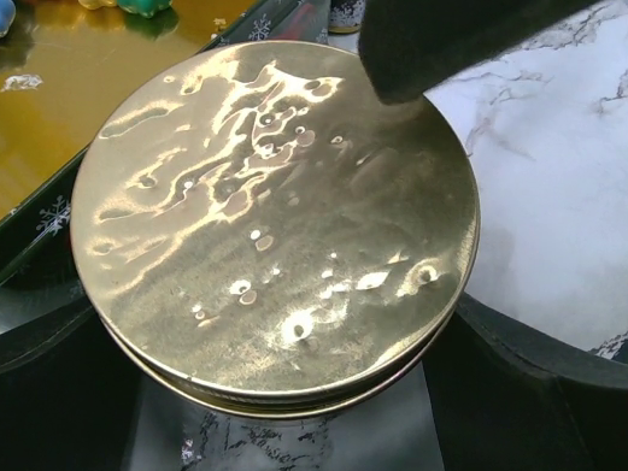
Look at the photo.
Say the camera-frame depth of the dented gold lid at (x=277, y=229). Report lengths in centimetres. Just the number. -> 8.8
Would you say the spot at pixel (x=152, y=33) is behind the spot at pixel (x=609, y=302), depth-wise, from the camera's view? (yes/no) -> Yes
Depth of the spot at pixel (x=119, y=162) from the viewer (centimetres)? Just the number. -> 9.4
